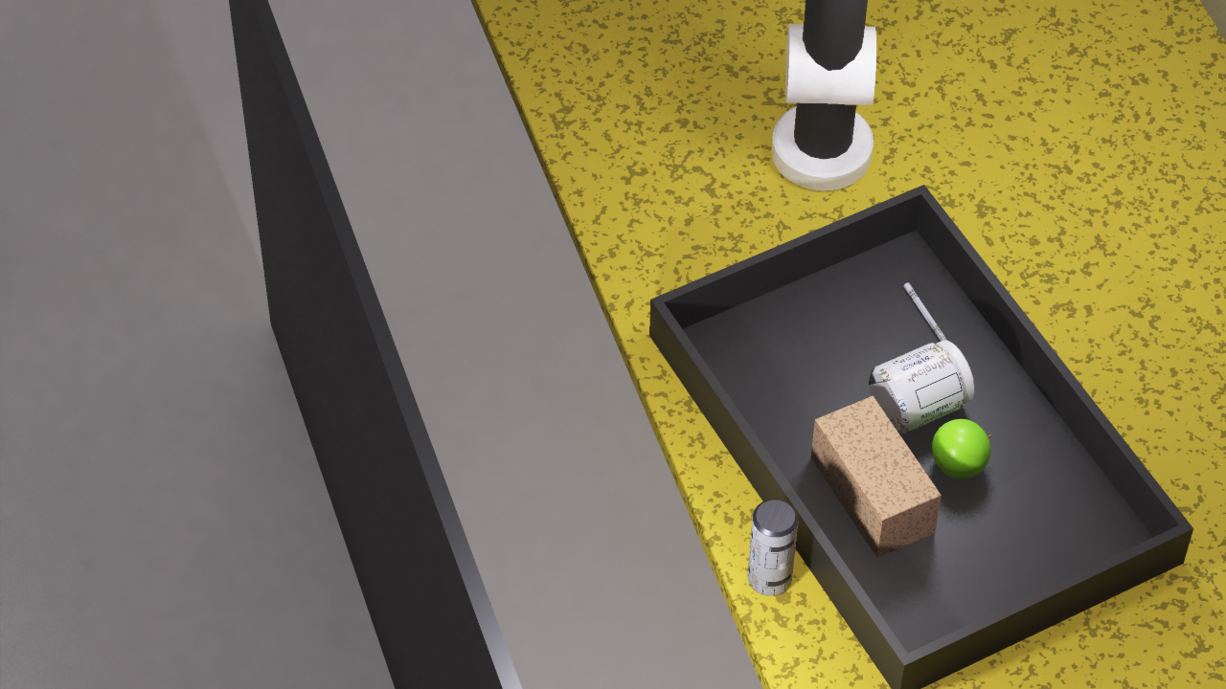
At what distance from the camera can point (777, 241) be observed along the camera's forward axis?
12.929 feet

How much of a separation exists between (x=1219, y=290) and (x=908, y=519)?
0.587 m

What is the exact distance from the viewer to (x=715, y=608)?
4.411m

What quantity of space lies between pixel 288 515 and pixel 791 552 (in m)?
1.173

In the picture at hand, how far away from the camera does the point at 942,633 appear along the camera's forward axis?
358.0cm

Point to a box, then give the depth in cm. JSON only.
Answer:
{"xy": [875, 477], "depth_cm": 361.4}

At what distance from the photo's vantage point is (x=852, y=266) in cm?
391.3

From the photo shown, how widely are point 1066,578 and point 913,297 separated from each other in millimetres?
492

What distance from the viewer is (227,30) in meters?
5.091

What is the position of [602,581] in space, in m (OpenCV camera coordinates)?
(-0.015, 0.345, 4.437)

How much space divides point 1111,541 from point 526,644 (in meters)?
1.032

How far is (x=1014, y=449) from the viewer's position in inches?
147.30

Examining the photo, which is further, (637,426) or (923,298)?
(637,426)

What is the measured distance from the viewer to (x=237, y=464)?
455.6 cm

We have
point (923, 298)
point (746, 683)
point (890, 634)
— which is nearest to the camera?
point (890, 634)

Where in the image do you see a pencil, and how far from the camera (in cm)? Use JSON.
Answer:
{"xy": [924, 312], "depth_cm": 385.9}

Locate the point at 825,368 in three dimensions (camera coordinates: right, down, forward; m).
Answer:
(0.265, 0.031, 3.813)

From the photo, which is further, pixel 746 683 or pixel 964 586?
pixel 746 683

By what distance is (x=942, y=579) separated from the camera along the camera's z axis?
3625mm
